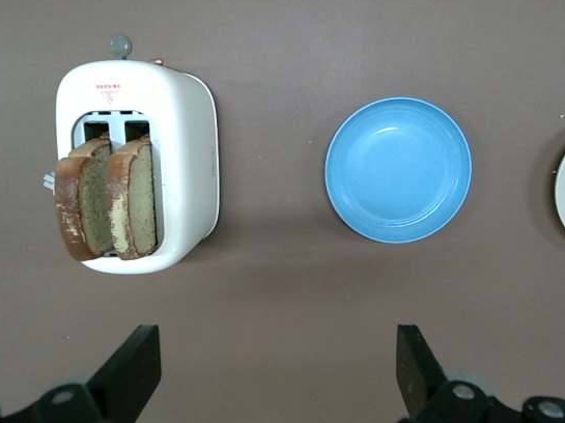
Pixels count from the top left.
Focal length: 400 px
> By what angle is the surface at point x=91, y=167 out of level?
Roughly 86°.
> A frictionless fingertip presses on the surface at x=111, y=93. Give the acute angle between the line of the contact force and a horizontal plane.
Roughly 86°.
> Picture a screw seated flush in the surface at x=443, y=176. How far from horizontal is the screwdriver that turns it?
Roughly 79°.
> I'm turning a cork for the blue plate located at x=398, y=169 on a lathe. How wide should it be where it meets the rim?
Roughly 18.8 centimetres.
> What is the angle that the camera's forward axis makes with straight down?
Roughly 13°.
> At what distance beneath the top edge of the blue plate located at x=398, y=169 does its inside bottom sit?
Roughly 1.7 centimetres.
